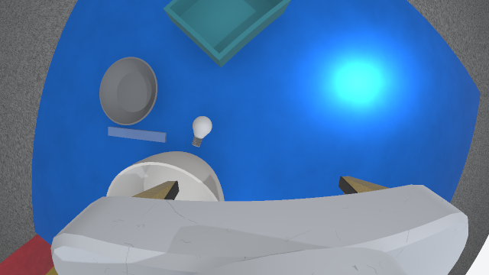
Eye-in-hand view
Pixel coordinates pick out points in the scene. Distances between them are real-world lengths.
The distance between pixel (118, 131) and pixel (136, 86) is 7 cm.
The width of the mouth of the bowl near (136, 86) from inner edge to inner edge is 9 cm.
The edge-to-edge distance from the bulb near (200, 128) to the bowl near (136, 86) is 6 cm.
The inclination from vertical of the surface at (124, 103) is 89°.
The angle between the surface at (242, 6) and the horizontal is 0°.
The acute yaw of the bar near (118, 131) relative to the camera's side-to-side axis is 7°.
